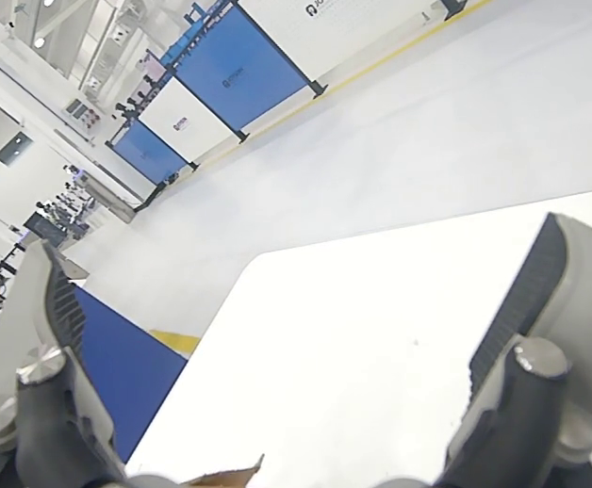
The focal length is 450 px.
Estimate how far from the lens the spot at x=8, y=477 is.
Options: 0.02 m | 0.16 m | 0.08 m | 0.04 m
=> 0.08 m
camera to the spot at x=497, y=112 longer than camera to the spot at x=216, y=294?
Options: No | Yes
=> No
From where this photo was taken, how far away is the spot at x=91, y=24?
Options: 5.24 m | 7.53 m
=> 5.24 m
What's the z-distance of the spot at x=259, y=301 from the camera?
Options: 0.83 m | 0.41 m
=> 0.83 m
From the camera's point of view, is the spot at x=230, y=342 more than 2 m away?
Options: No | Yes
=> No
